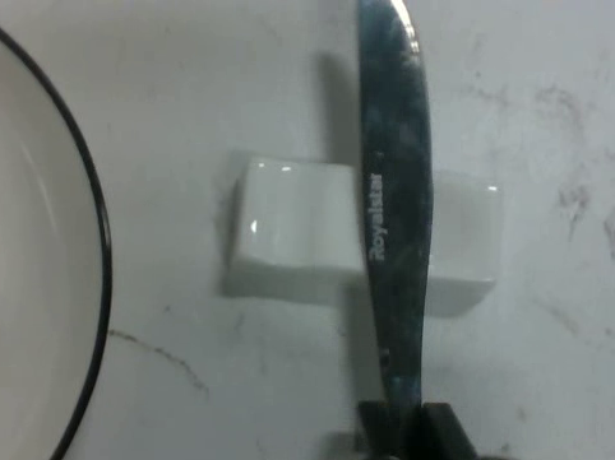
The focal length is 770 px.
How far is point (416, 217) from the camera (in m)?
0.183
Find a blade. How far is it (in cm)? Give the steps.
Position in the image: (397, 166)
Opposite edges: (365, 227), (430, 226)
Span in pixels = sqrt((430 - 365)^2 + (227 - 226)^2) = 65 px
True span ≈ 1.5 cm
Depth = focal length * true span / span in pixels = 770 * 1.5 / 65 = 17.8 cm
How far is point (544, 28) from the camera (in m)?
0.231
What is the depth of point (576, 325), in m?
0.214
